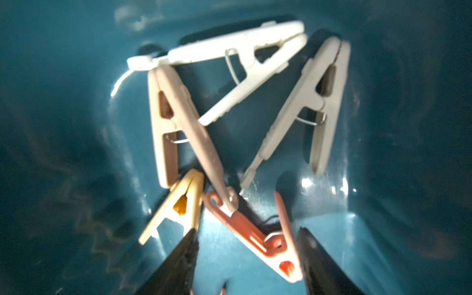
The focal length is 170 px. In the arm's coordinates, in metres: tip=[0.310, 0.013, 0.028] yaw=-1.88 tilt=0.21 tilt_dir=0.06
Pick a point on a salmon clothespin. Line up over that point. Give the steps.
Salmon clothespin: pixel (241, 223)
Where the gripper would land: (244, 234)
Error right in the picture ~ -0.002 m
Error up in the picture ~ 0.004 m
Picture right, in the arm's axes = (cos(yaw), sin(yaw)) = (cos(-1.88), sin(-1.88)) = (-0.304, -0.953)
Picture up, in the arm's axes = (-sin(yaw), cos(yaw)) = (0.953, -0.304)
Move = error right * picture right + error up * picture up = -0.002 * (-0.304, -0.953) + 0.004 * (0.953, -0.304) = (0.004, 0.001) m
Target = tip + move = (0.310, 0.013) + (0.004, 0.001) = (0.314, 0.014) m
Length of the move = sqrt(0.004**2 + 0.001**2) = 0.004 m
Lined up to begin with (within 0.02 m)? 0.004 < 0.02, so yes
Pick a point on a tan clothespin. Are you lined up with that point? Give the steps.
Tan clothespin: pixel (178, 114)
Where the gripper would land: (244, 234)
Error right in the picture ~ -0.031 m
Error up in the picture ~ 0.066 m
Picture right, in the arm's axes = (cos(yaw), sin(yaw)) = (cos(-1.88), sin(-1.88)) = (-0.304, -0.953)
Picture up, in the arm's axes = (-sin(yaw), cos(yaw)) = (0.953, -0.304)
Move = error right * picture right + error up * picture up = -0.031 * (-0.304, -0.953) + 0.066 * (0.953, -0.304) = (0.072, 0.009) m
Target = tip + move = (0.310, 0.013) + (0.072, 0.009) = (0.382, 0.022) m
Length of the move = sqrt(0.072**2 + 0.009**2) = 0.073 m
Lined up (within 0.02 m)? 0.073 >= 0.02, so no
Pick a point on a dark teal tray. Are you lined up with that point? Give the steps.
Dark teal tray: pixel (76, 127)
Where the gripper would land: (244, 234)
Error right in the picture ~ -0.083 m
Error up in the picture ~ 0.060 m
Picture right, in the arm's axes = (cos(yaw), sin(yaw)) = (cos(-1.88), sin(-1.88)) = (-0.304, -0.953)
Picture up, in the arm's axes = (-sin(yaw), cos(yaw)) = (0.953, -0.304)
Move = error right * picture right + error up * picture up = -0.083 * (-0.304, -0.953) + 0.060 * (0.953, -0.304) = (0.082, 0.061) m
Target = tip + move = (0.310, 0.013) + (0.082, 0.061) = (0.392, 0.074) m
Length of the move = sqrt(0.082**2 + 0.061**2) = 0.102 m
Lined up (within 0.02 m)? 0.102 >= 0.02, so no
